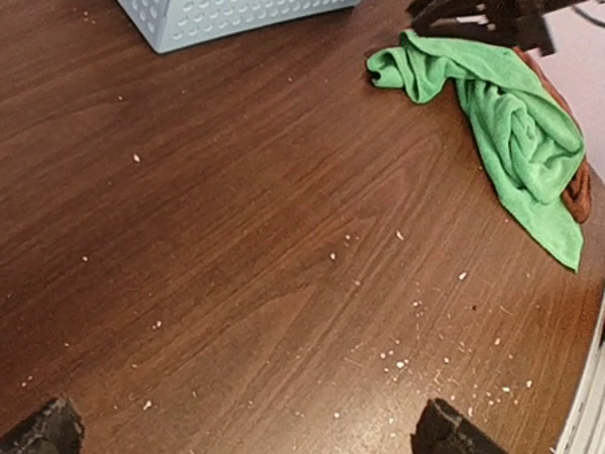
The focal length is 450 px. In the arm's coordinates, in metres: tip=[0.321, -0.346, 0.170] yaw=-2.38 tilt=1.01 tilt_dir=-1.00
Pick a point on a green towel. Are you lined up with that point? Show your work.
Green towel: pixel (529, 139)
Going straight down, the gripper lands at: (160, 438)
Gap right in the image ≈ 0.335 m
Gap up in the image ≈ 0.257 m
Image right, in the arm's axes = (cos(yaw), sin(yaw)) = (cos(-2.38), sin(-2.38)) = (-0.724, -0.690)
Image up, in the arm's axes = (-sin(yaw), cos(yaw)) = (0.690, -0.724)
Move = gap right · image right + gap up · image up = 0.335 · (-0.724, -0.690) + 0.257 · (0.690, -0.724) = (-0.065, -0.417) m
Goal = tip + move = (0.321, -0.346) + (-0.065, -0.417) = (0.256, -0.763) m
Length of the move = √((-0.065)² + (-0.417)²) = 0.422 m
Lined up (within 0.02 m)? 0.422 ≥ 0.02, so no
